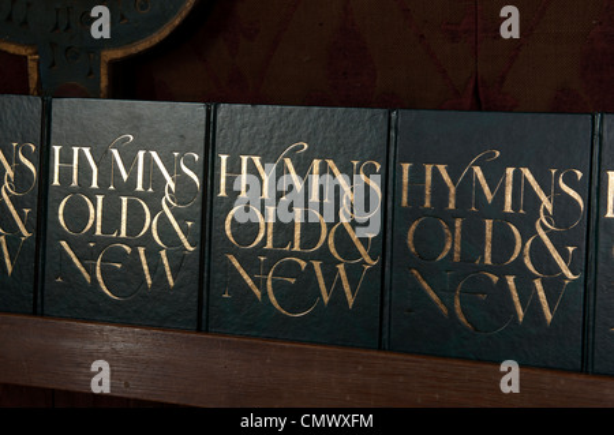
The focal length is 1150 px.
- Can I get the width of the black book cover at pixel (x=490, y=236), in cm? Format: JSON
- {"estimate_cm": 16.1}
- Give the 3D distance separating the black book cover at pixel (x=490, y=236) and the book spine at pixel (x=592, y=244). Answer in cm. Format: JSON
- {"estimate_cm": 8.3}
